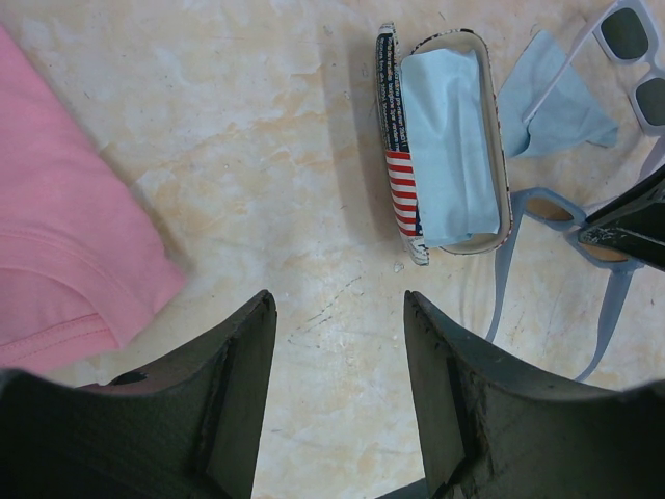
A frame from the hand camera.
Estimate how far the light-blue cloth near (x=572, y=119) sits to the left or right of the gripper tips. Round it. Don't use digits. -> Twenty-one centimetres right
left or right to line up w/ the pink cloth near (x=88, y=276)? -> Left
How much farther forward along the gripper's pointing direction is the pink cloth near (x=88, y=276) than the fingertips? Round it. Don't use digits. -> Four centimetres
